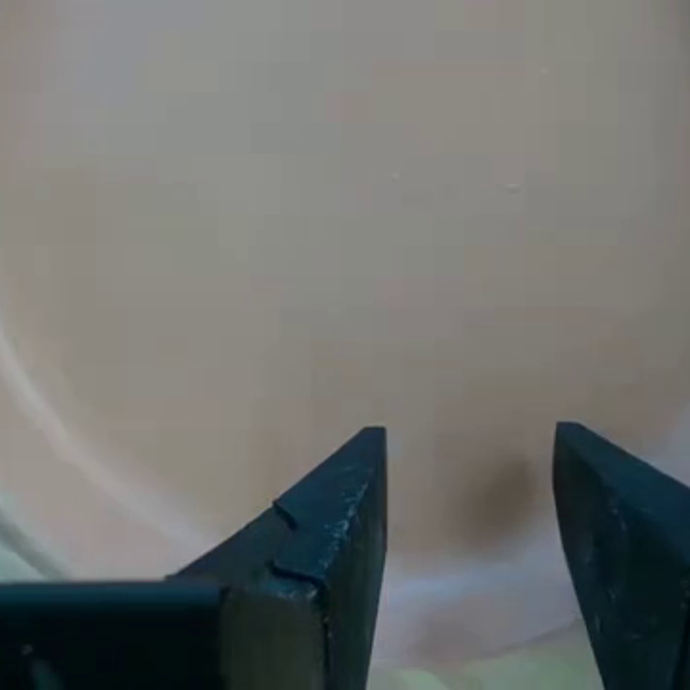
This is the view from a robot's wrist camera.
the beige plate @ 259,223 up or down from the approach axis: up
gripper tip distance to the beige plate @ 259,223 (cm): 6.6
